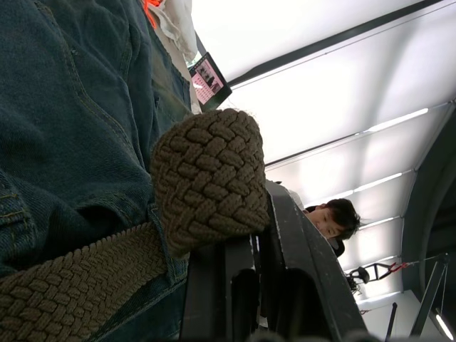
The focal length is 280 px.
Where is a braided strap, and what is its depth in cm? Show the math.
Pixel: (208, 164)
Edge pixels: (197, 115), (225, 238)
Size in pixels = √((225 − 197)² + (238 − 115)²) = 126 px
Real size ≈ 3.1 cm
Depth = focal length × real size / size in pixels = 280 × 3.1 / 126 = 6.9 cm
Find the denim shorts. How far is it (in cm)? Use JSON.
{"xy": [92, 87], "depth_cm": 23.7}
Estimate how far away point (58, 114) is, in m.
0.192
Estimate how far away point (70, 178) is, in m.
0.177
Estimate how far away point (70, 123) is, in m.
0.200
